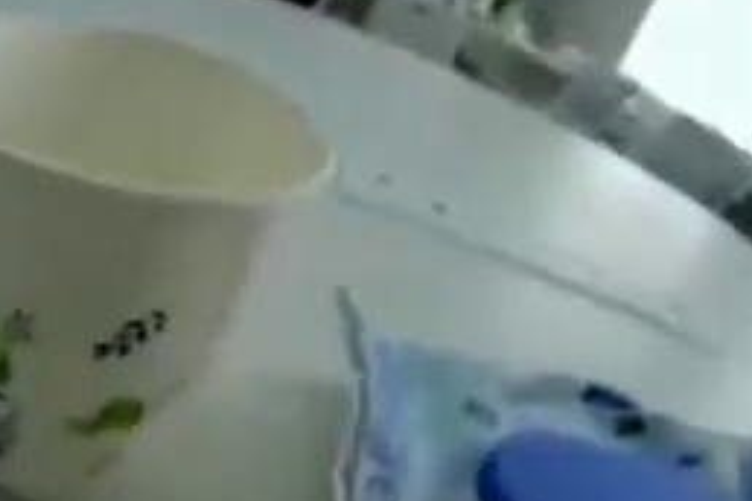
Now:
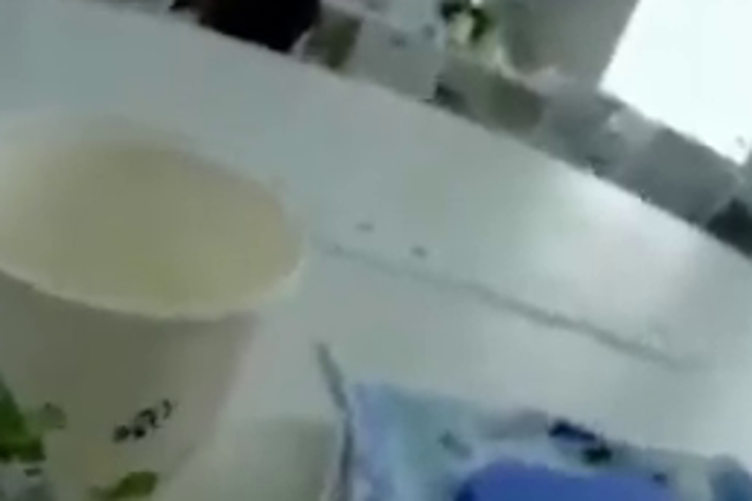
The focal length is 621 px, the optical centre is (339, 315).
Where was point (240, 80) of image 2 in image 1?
[259, 28]
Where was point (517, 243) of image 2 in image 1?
[536, 208]
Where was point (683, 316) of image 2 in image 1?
[700, 297]
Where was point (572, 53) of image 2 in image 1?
[593, 34]
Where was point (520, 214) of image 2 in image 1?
[539, 180]
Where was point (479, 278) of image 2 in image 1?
[498, 238]
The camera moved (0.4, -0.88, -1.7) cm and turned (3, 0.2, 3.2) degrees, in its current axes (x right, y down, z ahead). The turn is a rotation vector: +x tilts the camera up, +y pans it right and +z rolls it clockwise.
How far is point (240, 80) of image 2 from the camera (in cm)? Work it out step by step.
Match in image 1: (259, 28)
Lens distortion: too large to triangulate
Estimated depth ≈ 58.7 cm
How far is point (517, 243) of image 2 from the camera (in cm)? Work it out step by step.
Match in image 1: (536, 208)
Lens distortion: too large to triangulate
Estimated depth ≈ 45.4 cm
